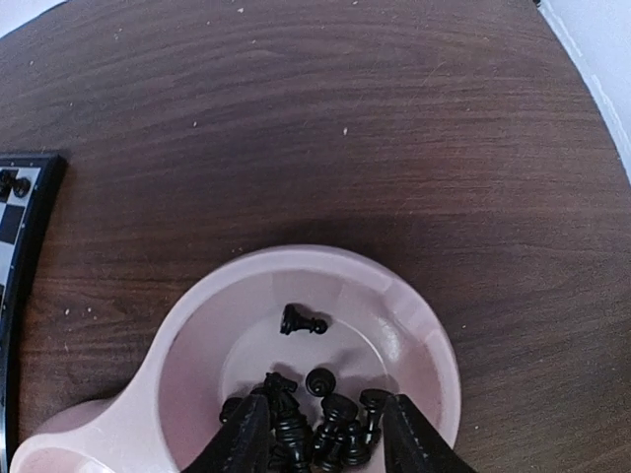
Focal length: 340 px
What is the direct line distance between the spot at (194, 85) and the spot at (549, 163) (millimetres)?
The distance separating the spot at (194, 85) and the spot at (549, 163) is roughly 278 mm.
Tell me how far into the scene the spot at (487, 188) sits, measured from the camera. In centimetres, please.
The spot at (487, 188) appears at a camera distance of 20.0 cm.
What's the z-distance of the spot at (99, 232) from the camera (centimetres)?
The distance between the lens and the spot at (99, 232) is 19.8 cm.
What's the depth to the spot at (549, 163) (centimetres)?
Looking through the camera, the spot at (549, 163) is about 20.6 cm away.
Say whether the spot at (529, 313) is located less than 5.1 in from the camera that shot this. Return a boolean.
False
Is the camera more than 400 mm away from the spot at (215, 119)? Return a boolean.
False
